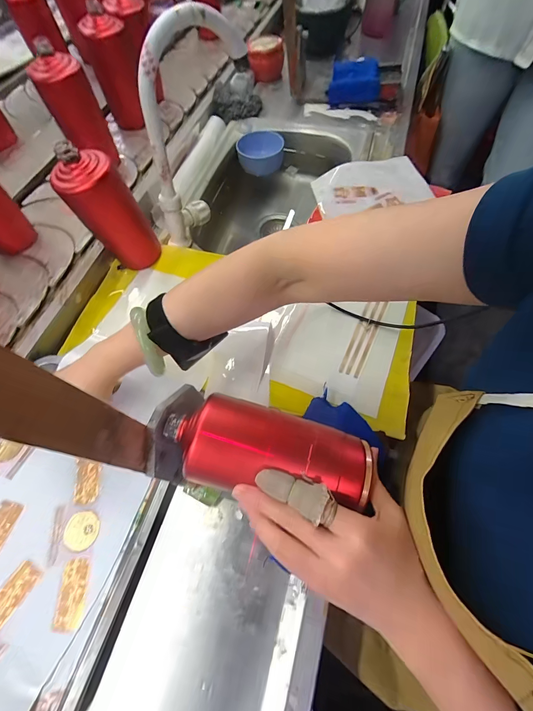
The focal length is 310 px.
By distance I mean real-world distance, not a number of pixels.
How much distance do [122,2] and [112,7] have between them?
23 mm

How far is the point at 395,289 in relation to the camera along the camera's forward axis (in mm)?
238

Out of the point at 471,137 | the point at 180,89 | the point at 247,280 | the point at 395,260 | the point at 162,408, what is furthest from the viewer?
the point at 471,137

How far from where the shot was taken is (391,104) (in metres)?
0.769

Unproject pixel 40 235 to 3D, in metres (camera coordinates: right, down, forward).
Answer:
(-0.408, -0.221, 0.568)

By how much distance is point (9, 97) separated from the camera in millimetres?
767

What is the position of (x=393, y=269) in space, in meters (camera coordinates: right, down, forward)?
(0.095, -0.065, 0.226)

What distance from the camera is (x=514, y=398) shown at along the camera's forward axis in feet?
0.681

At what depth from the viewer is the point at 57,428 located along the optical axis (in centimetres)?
19.0

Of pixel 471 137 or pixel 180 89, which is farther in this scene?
pixel 471 137

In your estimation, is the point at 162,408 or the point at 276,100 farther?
the point at 276,100

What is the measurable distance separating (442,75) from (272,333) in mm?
853

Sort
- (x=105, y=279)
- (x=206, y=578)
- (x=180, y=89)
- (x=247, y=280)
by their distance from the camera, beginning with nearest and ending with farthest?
(x=247, y=280) < (x=206, y=578) < (x=105, y=279) < (x=180, y=89)

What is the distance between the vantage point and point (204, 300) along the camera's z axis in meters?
0.290

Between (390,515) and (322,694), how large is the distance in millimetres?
575

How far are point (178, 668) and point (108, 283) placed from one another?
0.520 metres

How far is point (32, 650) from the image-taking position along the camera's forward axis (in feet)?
1.111

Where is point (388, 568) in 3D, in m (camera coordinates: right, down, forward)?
(0.093, 0.160, 0.242)

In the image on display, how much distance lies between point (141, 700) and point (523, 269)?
480 mm

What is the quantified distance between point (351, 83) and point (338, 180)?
34.7 centimetres

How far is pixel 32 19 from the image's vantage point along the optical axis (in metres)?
0.702

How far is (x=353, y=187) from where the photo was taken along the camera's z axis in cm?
60.3

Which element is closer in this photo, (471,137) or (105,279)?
(105,279)
